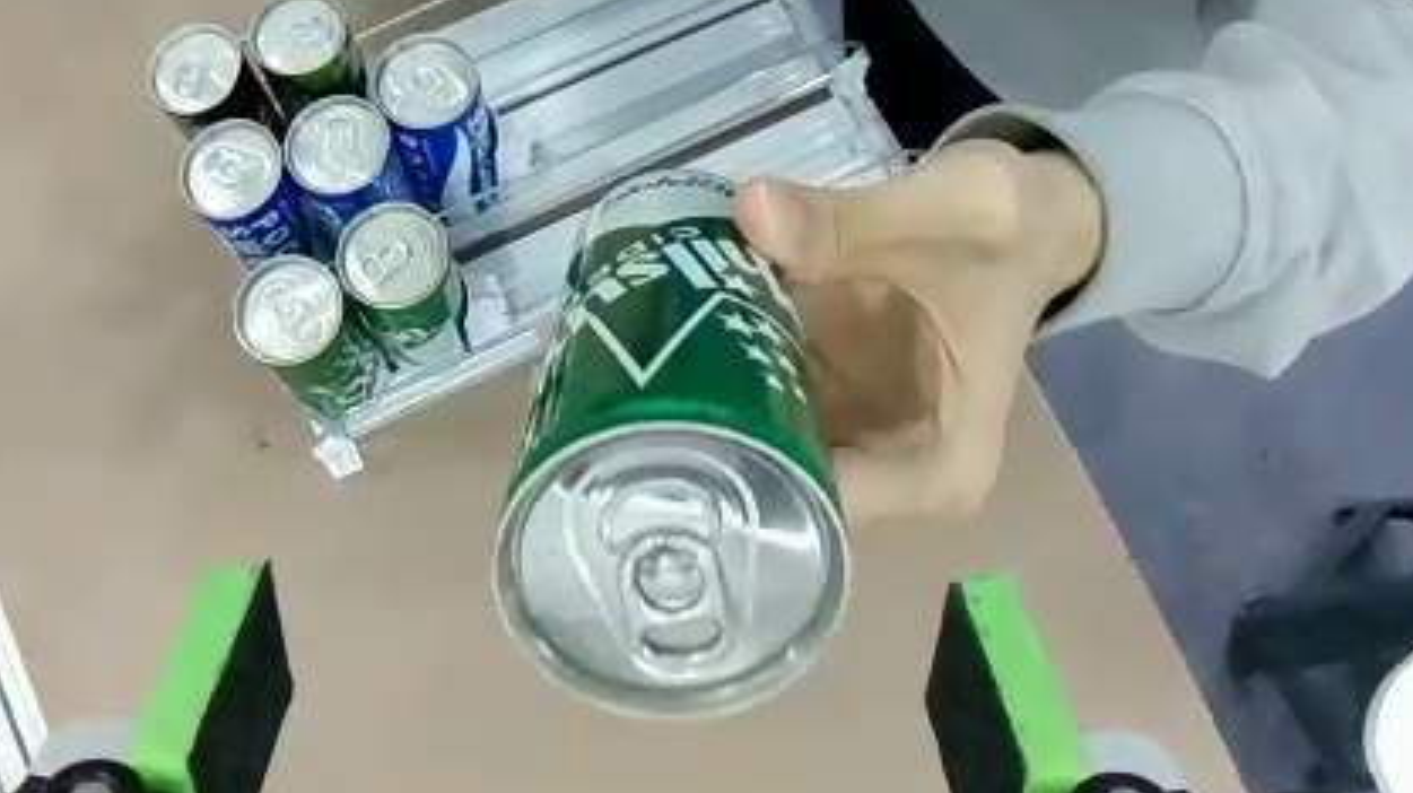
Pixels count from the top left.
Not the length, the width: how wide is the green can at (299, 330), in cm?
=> My estimate is 4.5 cm.
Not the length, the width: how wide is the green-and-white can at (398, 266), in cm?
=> My estimate is 4.8 cm.
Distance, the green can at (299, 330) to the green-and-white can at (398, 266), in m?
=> I'd say 0.054 m.
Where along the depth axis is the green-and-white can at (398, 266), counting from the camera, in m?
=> The green-and-white can at (398, 266) sits about 0.551 m away.
